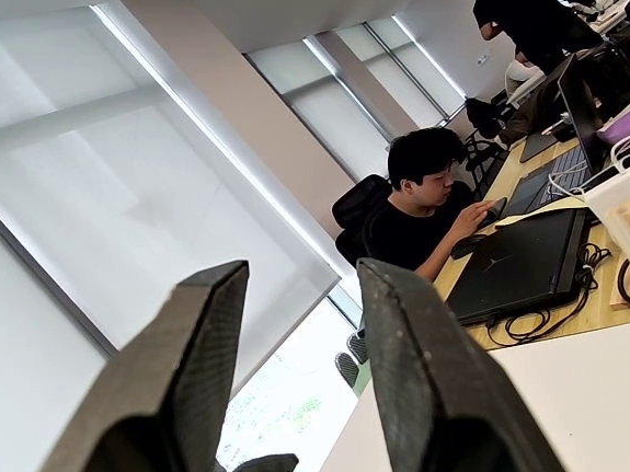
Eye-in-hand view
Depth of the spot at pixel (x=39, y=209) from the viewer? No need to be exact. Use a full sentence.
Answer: The photo places the spot at pixel (x=39, y=209) at a depth of 1.4 m.
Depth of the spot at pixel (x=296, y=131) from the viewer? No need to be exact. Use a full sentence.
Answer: The photo places the spot at pixel (x=296, y=131) at a depth of 2.0 m.
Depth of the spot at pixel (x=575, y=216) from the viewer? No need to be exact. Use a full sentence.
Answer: The photo places the spot at pixel (x=575, y=216) at a depth of 0.7 m.
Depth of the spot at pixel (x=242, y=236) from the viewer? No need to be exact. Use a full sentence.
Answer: The photo places the spot at pixel (x=242, y=236) at a depth of 1.9 m.
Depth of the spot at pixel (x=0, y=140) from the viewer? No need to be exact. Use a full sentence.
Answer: The photo places the spot at pixel (x=0, y=140) at a depth of 1.4 m.
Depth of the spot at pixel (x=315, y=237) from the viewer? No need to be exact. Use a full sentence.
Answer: The photo places the spot at pixel (x=315, y=237) at a depth of 1.9 m.
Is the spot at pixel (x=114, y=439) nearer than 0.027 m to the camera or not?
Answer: no
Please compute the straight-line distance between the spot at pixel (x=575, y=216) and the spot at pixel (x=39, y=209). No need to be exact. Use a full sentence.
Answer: The spot at pixel (x=575, y=216) and the spot at pixel (x=39, y=209) are 1.8 m apart.
